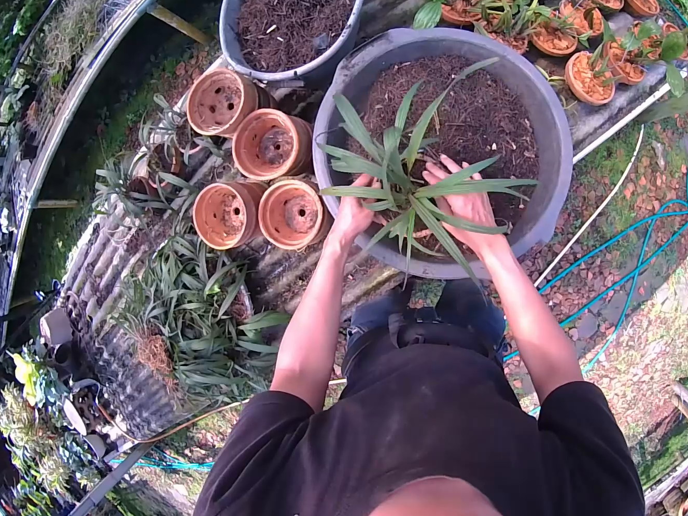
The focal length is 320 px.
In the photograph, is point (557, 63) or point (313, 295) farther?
point (557, 63)

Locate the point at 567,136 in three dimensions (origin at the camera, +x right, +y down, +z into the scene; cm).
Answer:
(44.4, -24.9, 49.4)

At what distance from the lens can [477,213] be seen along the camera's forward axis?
461 mm

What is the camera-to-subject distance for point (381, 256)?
626 mm

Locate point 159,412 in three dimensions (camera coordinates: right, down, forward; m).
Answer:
(-0.887, 0.712, 1.191)

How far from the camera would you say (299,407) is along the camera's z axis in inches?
13.07

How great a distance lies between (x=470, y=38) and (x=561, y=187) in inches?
14.60

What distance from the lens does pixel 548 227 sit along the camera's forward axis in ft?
1.761

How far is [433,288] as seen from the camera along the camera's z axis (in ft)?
4.544

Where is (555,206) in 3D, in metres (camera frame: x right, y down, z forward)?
(0.416, -0.103, 0.529)

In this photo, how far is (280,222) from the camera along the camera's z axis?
73.5 cm

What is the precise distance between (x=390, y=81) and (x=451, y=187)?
351 millimetres

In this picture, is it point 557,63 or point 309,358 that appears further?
point 557,63

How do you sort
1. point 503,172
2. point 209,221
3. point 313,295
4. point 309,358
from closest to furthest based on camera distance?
1. point 309,358
2. point 313,295
3. point 503,172
4. point 209,221

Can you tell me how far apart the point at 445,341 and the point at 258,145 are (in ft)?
1.931

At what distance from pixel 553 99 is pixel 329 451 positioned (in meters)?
0.706

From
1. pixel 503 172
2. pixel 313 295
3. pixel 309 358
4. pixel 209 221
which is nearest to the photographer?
pixel 309 358

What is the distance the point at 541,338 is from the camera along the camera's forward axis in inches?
14.98

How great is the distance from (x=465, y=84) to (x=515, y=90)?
0.119 metres

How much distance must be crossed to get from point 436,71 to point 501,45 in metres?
0.161

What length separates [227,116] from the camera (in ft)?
2.177

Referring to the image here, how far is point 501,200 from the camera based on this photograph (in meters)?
0.640

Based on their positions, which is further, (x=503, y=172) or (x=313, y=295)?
(x=503, y=172)
